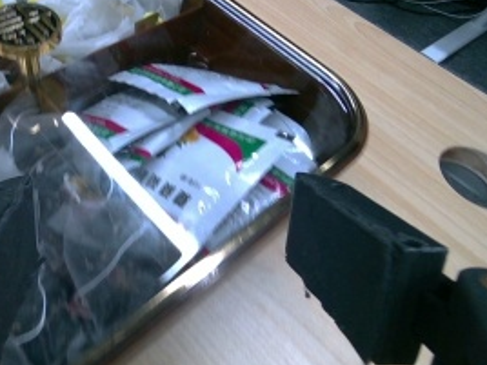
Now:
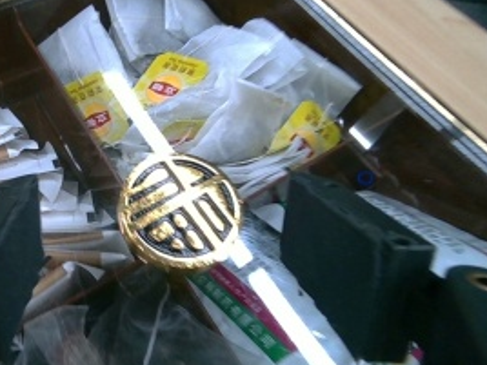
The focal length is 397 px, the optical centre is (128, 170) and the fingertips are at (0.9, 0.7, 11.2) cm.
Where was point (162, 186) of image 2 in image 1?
[13, 18]
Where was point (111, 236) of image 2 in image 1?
out of view
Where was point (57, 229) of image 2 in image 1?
out of view
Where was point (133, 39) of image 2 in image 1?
out of view
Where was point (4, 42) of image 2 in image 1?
out of view
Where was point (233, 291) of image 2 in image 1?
[95, 121]
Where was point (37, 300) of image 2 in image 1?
out of view
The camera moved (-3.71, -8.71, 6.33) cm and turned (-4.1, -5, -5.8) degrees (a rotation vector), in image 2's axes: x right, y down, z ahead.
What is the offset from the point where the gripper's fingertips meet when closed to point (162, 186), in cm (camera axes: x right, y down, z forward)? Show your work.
Match in image 1: (13, 18)
Lens distortion: small
Corrected for the turn = (13, 18) rotated by (4.1, 5, 5.8) degrees = (64, -21)
Shift in y = -21 - 186 = -207 px
Pixels from centre = -21 - 170 = -191 px
Depth = (focal length × move down - pixels from centre × move ahead) / shift = (397 × (-8.71) - (-191) × 6.33) / (-207) = (-3457.87 - (-1209.03)) / (-207) = -2248.84 / (-207) = 10.9 cm
Right of the camera = (x - centre x) × depth / focal length = (162 - 128) × 10.9 / 397 = 0.9 cm
Down from the camera = (y - centre y) × depth / focal length = (186 - 170) × 10.9 / 397 = 0.4 cm
From the fingertips = (right, down, depth) - fingertips = (0.9, 0.4, 10.9) - (0.9, 0.7, 11.2) = (0.0, -0.3, -0.3) cm
Between the fingers? yes
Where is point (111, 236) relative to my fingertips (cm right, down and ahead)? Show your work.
Match in image 1: out of view, so can't triangulate
Depth by eye ≈ 12.9 cm
Right of the camera = (x - centre x) × depth / focal length = (111 - 128) × 12.9 / 397 = -0.6 cm
Down from the camera = (y - centre y) × depth / focal length = (236 - 170) × 12.9 / 397 = 2.1 cm
From the fingertips = (right, down, depth) - fingertips = (-0.6, 2.1, 12.9) - (0.9, 0.7, 11.2) = (-1.5, 1.4, 1.7) cm
Between the fingers? no
